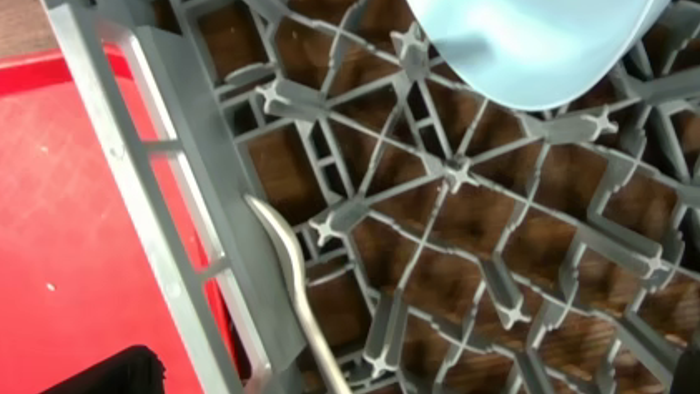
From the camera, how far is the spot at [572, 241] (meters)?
0.265 meters.

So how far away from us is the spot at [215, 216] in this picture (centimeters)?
23.8 centimeters.

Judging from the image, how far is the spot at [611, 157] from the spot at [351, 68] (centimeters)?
13.3 centimeters.

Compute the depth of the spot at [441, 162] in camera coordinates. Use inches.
10.3 inches.

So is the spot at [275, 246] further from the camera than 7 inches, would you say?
Yes.

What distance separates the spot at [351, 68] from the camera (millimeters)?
268 millimeters.

